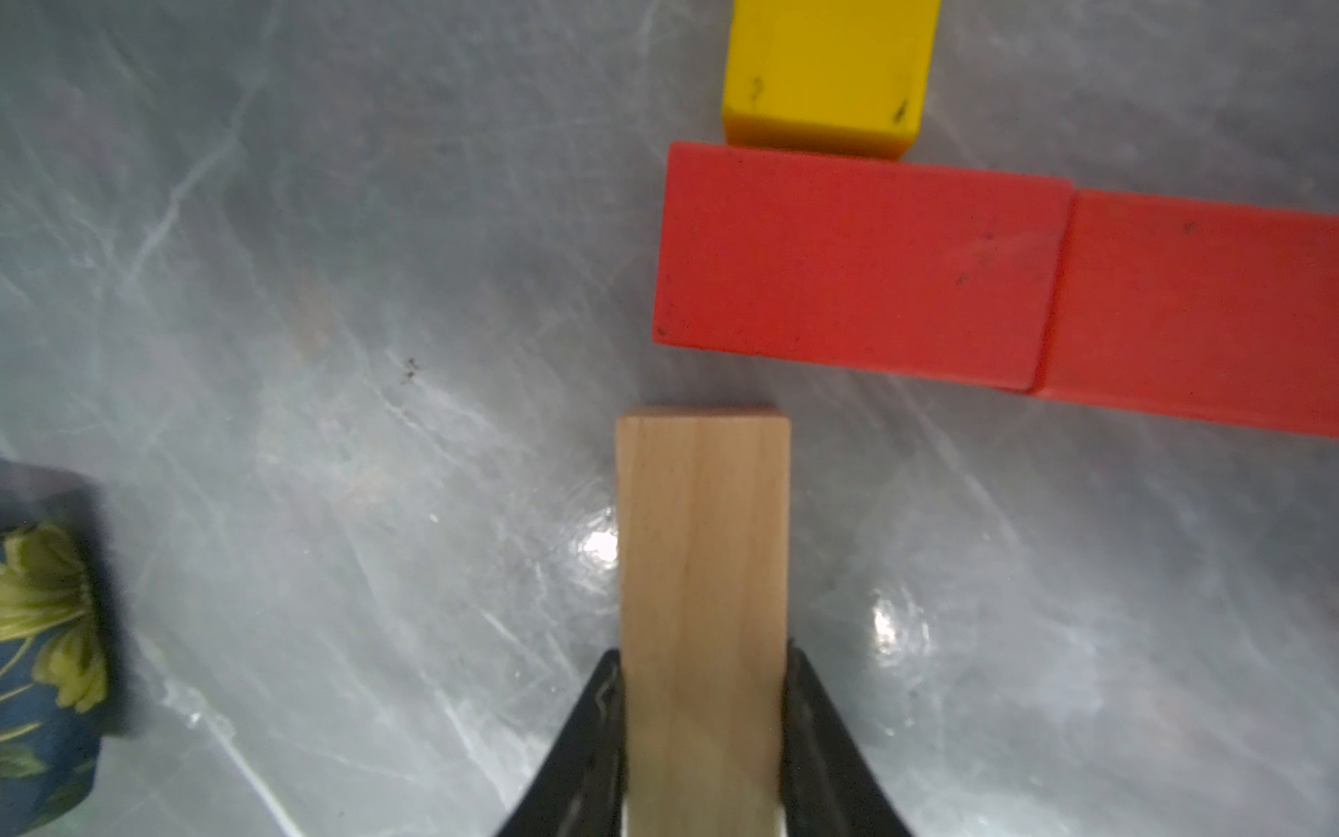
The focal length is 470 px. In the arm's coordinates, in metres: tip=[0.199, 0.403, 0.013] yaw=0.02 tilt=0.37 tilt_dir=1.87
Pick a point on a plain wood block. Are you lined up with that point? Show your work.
Plain wood block: at (704, 463)
Going straight down, the gripper lands at: (686, 678)
Offset right in the picture ~ 0.004 m
Offset up in the picture ~ 0.044 m
Picture right, in the arm's axes = (cos(yaw), sin(yaw)) = (cos(0.02), sin(0.02)) = (1.000, 0.020)
Picture up, in the arm's axes = (-sin(yaw), cos(yaw)) = (-0.020, 1.000)
Move = offset right * picture right + offset up * picture up = 0.004 * (1.000, 0.020) + 0.044 * (-0.020, 1.000) = (0.003, 0.044) m
Goal = tip + move = (0.199, 0.403) + (0.003, 0.044) = (0.202, 0.447) m
Length of the move = sqrt(0.003**2 + 0.044**2) = 0.044 m
Lined up (within 0.02 m)? 0.044 >= 0.02, so no
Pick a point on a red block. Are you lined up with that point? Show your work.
Red block: at (872, 266)
Going straight down, the gripper lands at: (686, 678)
Offset right in the picture ~ 0.029 m
Offset up in the picture ~ 0.073 m
Picture right, in the arm's axes = (cos(yaw), sin(yaw)) = (cos(0.02), sin(0.02)) = (1.000, 0.020)
Picture up, in the arm's axes = (-sin(yaw), cos(yaw)) = (-0.020, 1.000)
Move = offset right * picture right + offset up * picture up = 0.029 * (1.000, 0.020) + 0.073 * (-0.020, 1.000) = (0.028, 0.074) m
Goal = tip + move = (0.199, 0.403) + (0.028, 0.074) = (0.227, 0.477) m
Length of the move = sqrt(0.028**2 + 0.074**2) = 0.079 m
Lined up (within 0.02 m)? 0.079 >= 0.02, so no
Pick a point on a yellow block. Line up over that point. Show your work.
Yellow block: at (830, 62)
Going straight down, the gripper lands at: (686, 678)
Offset right in the picture ~ 0.022 m
Offset up in the picture ~ 0.101 m
Picture right, in the arm's axes = (cos(yaw), sin(yaw)) = (cos(0.02), sin(0.02)) = (1.000, 0.020)
Picture up, in the arm's axes = (-sin(yaw), cos(yaw)) = (-0.020, 1.000)
Move = offset right * picture right + offset up * picture up = 0.022 * (1.000, 0.020) + 0.101 * (-0.020, 1.000) = (0.020, 0.101) m
Goal = tip + move = (0.199, 0.403) + (0.020, 0.101) = (0.219, 0.504) m
Length of the move = sqrt(0.020**2 + 0.101**2) = 0.103 m
Lined up before the move (within 0.02 m)? 0.103 >= 0.02, so no
